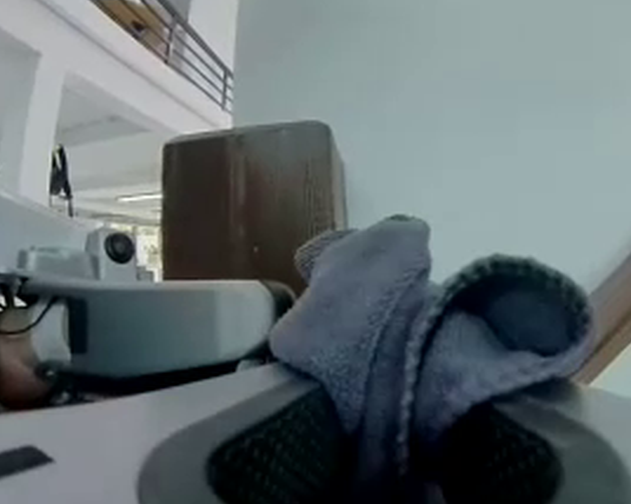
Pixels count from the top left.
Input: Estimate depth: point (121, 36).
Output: Point (121, 36) sits about 2347 millimetres away.
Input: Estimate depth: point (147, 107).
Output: Point (147, 107) sits about 2891 millimetres away.
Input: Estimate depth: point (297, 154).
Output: Point (297, 154) sits about 285 millimetres away.
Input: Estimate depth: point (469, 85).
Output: Point (469, 85) sits about 387 millimetres away.
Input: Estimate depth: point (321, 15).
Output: Point (321, 15) sits about 429 millimetres away.
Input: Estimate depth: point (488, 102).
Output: Point (488, 102) sits about 382 millimetres away.
